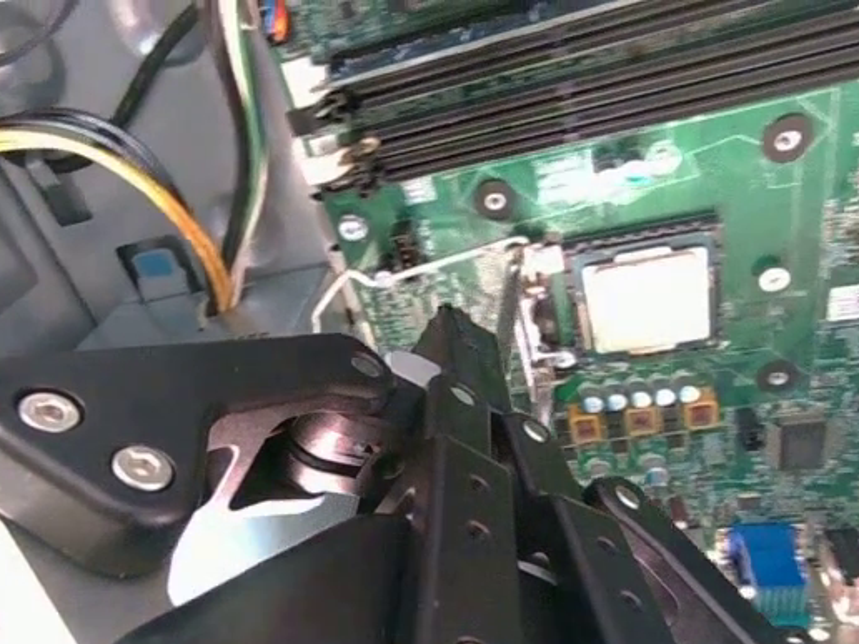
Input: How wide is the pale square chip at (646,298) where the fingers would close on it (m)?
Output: 0.035m.
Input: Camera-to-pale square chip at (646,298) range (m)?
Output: 0.190m.
